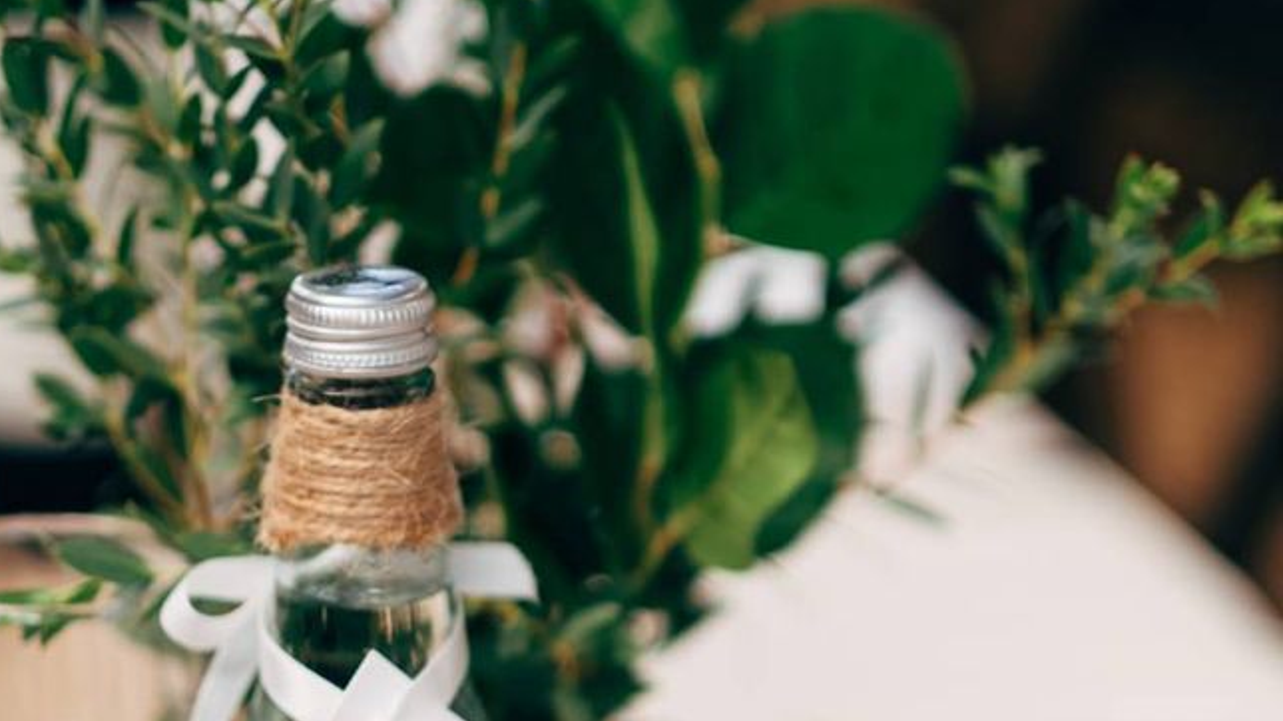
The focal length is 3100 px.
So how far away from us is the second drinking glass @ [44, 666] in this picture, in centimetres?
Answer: 66
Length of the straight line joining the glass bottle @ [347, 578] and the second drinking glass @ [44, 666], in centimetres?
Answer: 13
